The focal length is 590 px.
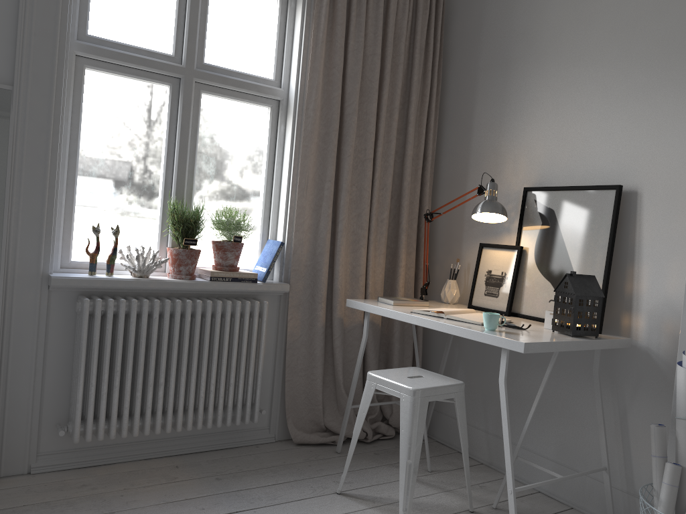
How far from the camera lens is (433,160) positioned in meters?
3.36

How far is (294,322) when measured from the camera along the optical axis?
3.01 metres

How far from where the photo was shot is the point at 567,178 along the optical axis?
2.70 m

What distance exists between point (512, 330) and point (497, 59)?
5.07 feet

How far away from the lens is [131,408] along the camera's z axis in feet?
8.59

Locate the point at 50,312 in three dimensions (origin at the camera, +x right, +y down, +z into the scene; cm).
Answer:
(-121, 24, 246)

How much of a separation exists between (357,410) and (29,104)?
83.0 inches

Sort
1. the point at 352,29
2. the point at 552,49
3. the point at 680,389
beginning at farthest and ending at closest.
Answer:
the point at 352,29, the point at 552,49, the point at 680,389

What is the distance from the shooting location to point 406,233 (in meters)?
3.22

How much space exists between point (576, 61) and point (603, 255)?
3.00 feet

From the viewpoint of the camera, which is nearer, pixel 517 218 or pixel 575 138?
pixel 575 138

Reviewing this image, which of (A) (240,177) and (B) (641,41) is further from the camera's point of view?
(A) (240,177)

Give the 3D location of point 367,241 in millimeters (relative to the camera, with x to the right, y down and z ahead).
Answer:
(129, -72, 3142)

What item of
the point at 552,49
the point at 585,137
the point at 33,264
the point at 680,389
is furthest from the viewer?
the point at 552,49

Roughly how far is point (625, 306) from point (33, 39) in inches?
102

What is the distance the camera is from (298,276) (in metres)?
3.00

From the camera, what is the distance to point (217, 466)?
2.68 metres

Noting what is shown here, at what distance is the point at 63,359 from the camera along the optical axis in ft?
8.20

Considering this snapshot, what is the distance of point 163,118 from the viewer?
277 cm

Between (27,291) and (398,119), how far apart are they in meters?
2.02

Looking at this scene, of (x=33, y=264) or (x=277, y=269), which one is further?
(x=277, y=269)

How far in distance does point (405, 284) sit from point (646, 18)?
168 cm

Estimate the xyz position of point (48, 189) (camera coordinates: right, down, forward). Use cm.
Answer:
(-119, -27, 240)
